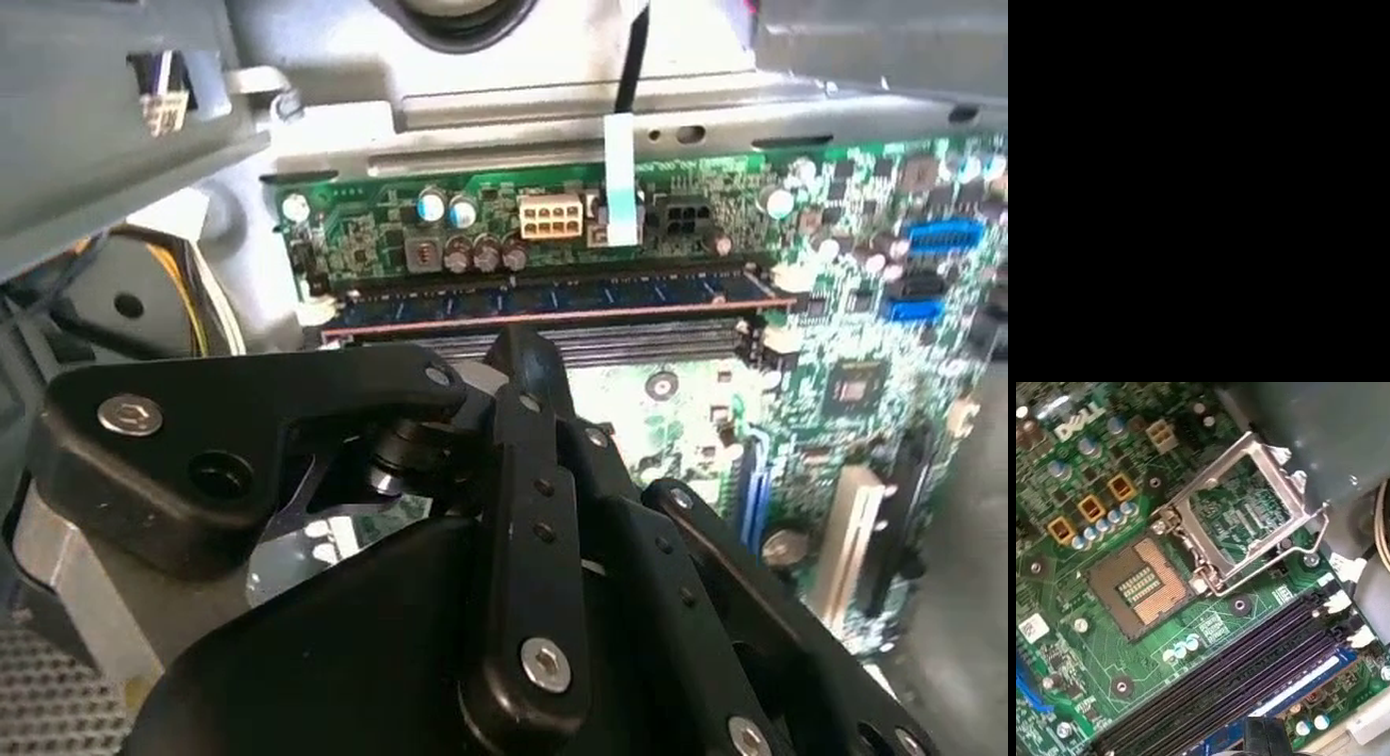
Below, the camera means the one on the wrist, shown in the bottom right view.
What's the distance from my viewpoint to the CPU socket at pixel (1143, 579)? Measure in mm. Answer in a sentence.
That's 216 mm.
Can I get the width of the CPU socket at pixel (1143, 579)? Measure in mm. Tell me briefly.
About 39 mm across.
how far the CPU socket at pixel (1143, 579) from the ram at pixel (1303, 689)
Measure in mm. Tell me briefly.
Around 97 mm.
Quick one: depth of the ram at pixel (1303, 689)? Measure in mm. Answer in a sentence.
I'd estimate 192 mm.
